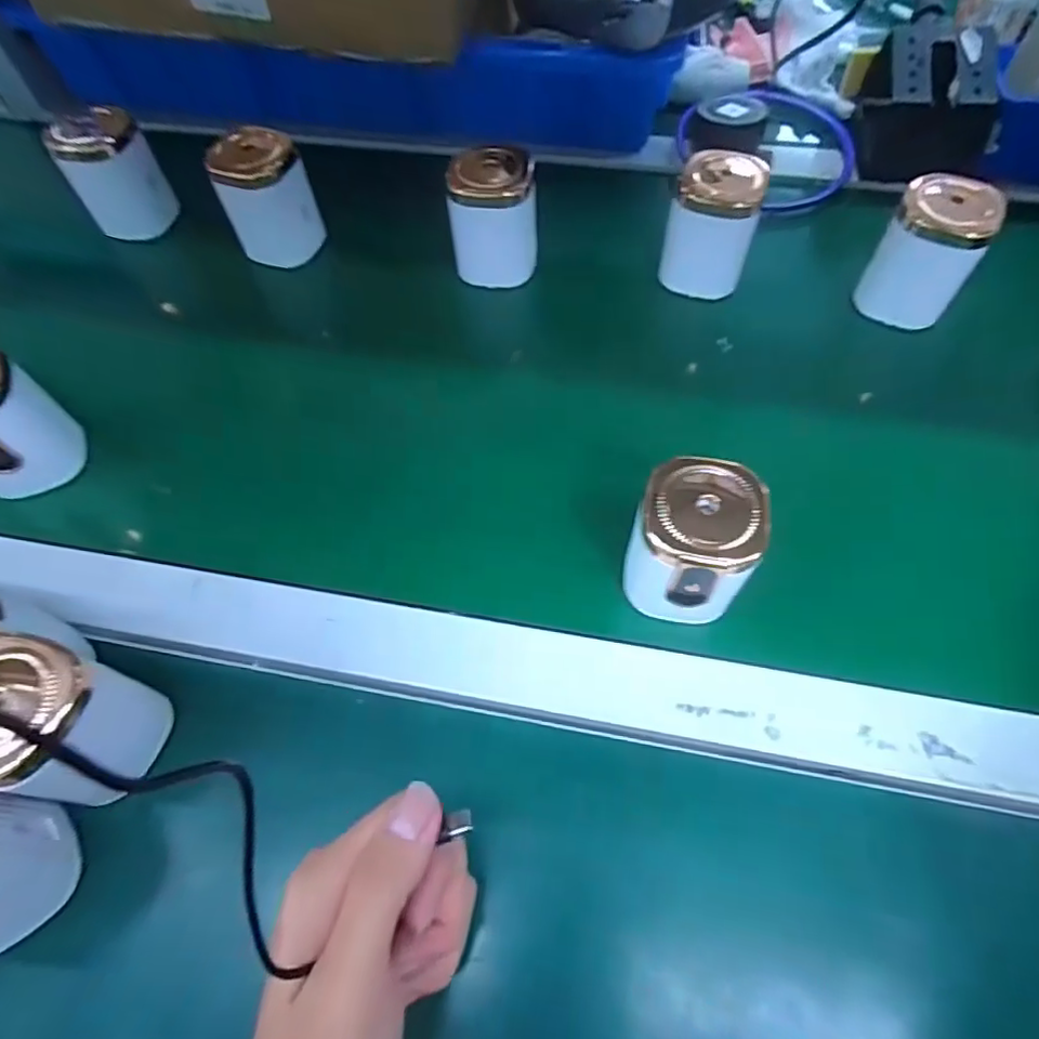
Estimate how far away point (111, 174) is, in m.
0.451
